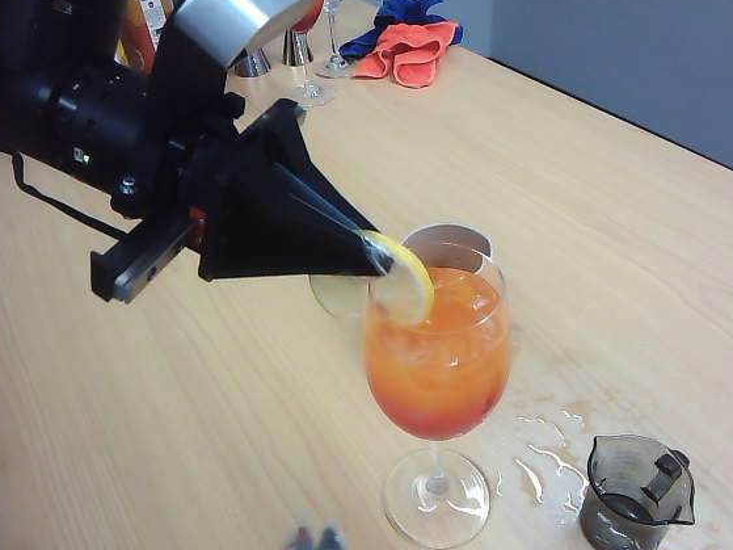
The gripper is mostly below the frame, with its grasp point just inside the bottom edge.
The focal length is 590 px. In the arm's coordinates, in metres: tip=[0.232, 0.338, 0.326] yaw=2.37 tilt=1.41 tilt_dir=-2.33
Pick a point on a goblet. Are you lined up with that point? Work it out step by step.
Goblet: at (438, 362)
Spot straight below the gripper: below the image
Error right in the image: about 0.030 m
Error up in the image: about 0.140 m
Image right, in the arm's axes = (cos(yaw), sin(yaw)) = (cos(2.37), sin(2.37)) = (-0.717, 0.697)
Image up, in the arm's axes = (-sin(yaw), cos(yaw)) = (-0.697, -0.717)
Move = error right * image right + error up * image up = 0.030 * (-0.717, 0.697) + 0.140 * (-0.697, -0.717) = (-0.119, -0.079) m
Target = tip + move = (0.232, 0.338) + (-0.119, -0.079) = (0.113, 0.259) m
Distance to move = sqrt((-0.119)^2 + (-0.079)^2) = 0.143 m
Lined up (within 0.02 m)? 0.143 >= 0.02, so no
